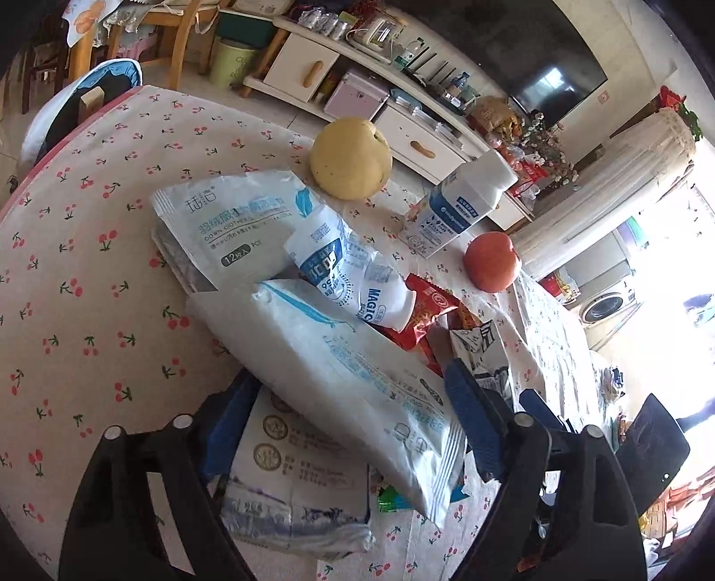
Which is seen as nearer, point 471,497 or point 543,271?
point 471,497

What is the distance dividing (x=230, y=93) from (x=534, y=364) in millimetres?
1506

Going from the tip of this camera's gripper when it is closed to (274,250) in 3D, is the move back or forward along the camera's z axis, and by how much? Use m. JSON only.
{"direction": "forward", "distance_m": 0.030}

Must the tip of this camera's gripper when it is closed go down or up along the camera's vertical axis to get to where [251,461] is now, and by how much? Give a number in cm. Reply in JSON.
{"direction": "down", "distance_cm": 2.4}

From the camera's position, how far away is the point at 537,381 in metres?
0.31

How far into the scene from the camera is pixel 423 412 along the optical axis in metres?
0.11

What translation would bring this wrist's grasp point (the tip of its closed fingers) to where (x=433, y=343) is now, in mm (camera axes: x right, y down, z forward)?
(65, 7, 82)

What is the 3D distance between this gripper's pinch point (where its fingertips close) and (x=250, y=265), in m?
0.08

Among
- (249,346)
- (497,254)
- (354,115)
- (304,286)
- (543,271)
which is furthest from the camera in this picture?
(543,271)

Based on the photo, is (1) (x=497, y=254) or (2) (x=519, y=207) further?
(2) (x=519, y=207)

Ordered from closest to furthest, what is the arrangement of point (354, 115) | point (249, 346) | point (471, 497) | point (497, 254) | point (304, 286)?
point (249, 346)
point (304, 286)
point (471, 497)
point (497, 254)
point (354, 115)

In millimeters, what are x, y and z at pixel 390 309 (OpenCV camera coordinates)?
(24, 11, 171)

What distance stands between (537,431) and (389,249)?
0.22 meters

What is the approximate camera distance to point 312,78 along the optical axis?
91.9 cm

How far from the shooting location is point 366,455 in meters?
0.09

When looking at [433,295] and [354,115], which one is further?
[354,115]

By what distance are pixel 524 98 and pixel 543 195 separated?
2.290ft

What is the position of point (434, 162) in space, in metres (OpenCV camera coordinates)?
(0.414, -0.659, 1.242)

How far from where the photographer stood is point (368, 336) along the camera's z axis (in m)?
0.15

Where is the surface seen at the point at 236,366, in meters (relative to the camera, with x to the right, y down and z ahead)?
(-0.068, 0.043, 0.145)

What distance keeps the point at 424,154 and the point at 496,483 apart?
1346 mm

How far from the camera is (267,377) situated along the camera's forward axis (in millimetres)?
95

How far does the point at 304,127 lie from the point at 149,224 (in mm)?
1197

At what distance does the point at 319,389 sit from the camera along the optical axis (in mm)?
93

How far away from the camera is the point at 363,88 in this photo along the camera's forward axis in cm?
94.1

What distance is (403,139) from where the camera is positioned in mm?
1153

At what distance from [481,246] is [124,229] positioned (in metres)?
0.36
